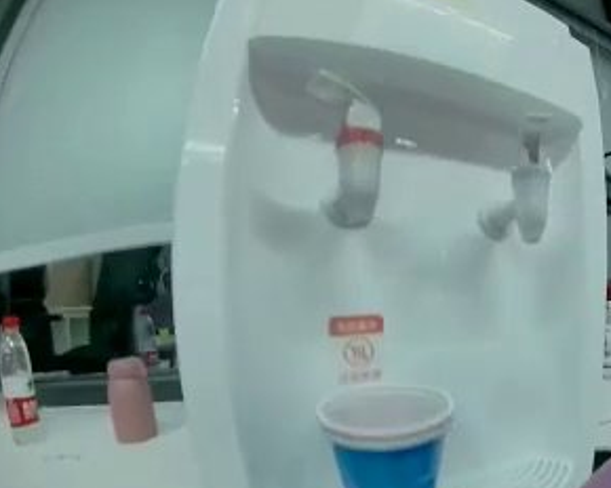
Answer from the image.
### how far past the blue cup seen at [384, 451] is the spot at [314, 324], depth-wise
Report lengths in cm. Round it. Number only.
8

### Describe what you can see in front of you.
A white water dispenser with two taps fills most of the view, and a blue cup with a pale rim is in front of it. To the left, a clear bottle with a red cap and a pink flask stand on a white surface. Behind them are a pale panel and a dark, cluttered background.

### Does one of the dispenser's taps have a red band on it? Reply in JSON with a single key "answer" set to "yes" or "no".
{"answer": "yes"}

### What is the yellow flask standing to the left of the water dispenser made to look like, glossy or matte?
The flask there is pink, not yellow, and looks matte.

